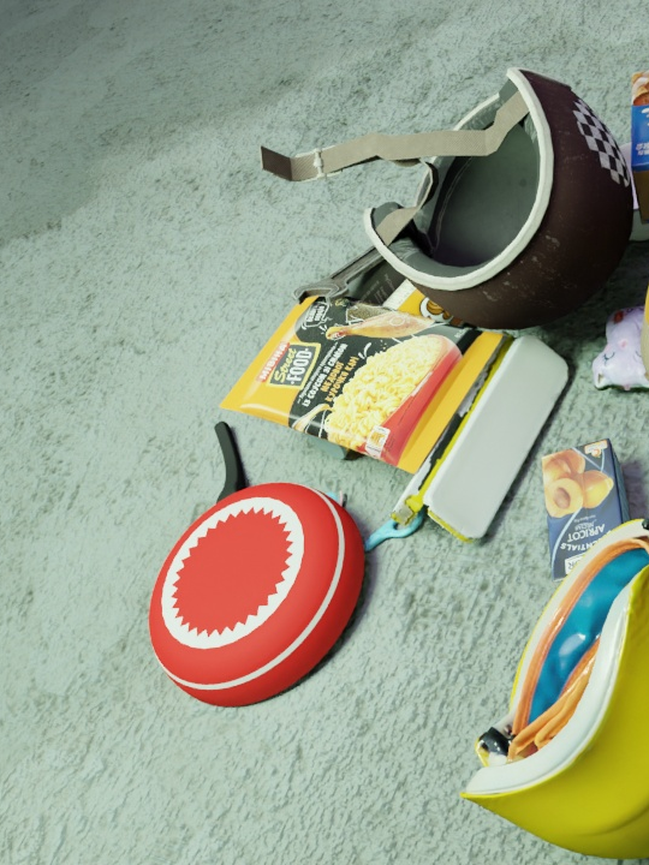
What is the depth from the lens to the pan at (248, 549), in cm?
102.2
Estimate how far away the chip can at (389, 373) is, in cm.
108.8
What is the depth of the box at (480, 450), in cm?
99.0
